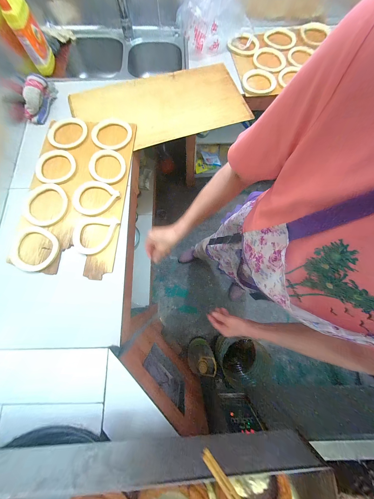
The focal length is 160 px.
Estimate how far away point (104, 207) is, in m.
0.637
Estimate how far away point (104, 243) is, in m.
0.608
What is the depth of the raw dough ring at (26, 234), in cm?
61.0
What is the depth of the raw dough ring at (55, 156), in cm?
68.9
